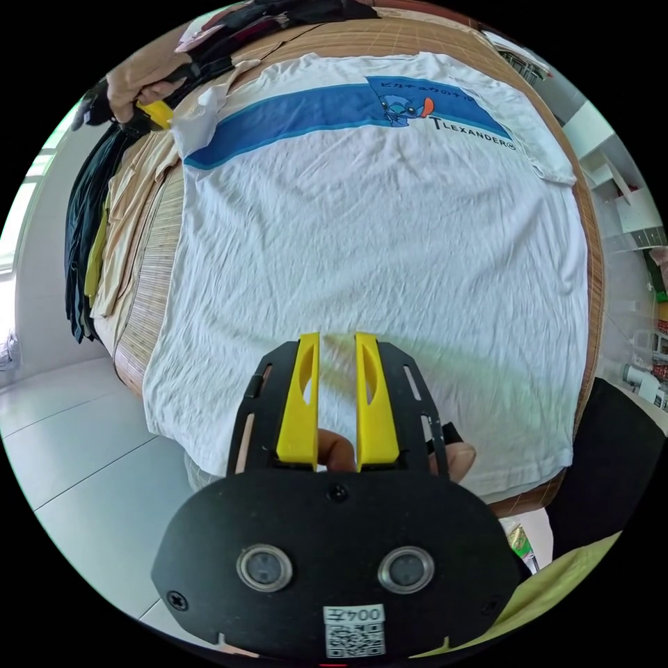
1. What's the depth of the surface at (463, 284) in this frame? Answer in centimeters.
approximately 18.4 cm
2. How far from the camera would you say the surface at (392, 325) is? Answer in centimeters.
approximately 20.3 cm
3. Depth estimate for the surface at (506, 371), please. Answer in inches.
approximately 7.2 in
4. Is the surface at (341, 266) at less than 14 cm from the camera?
nope
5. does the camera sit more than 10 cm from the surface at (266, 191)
yep
